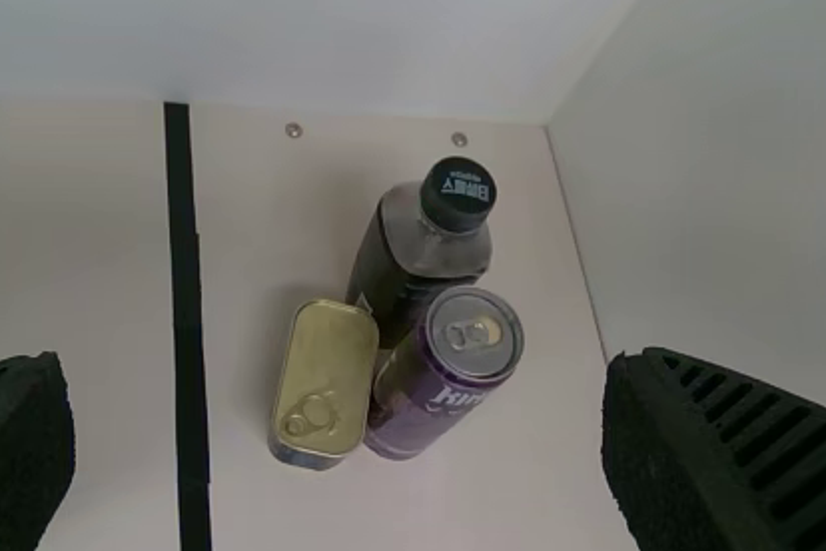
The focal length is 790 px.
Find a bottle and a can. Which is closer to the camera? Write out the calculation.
Bottle: pixel (425, 244), depth ≈ 44.7 cm
Can: pixel (461, 352), depth ≈ 40.0 cm
Depths: 40.0 < 44.7
Closer: can
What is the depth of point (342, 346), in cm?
49.8
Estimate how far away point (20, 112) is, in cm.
55.8
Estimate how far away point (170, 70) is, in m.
0.56
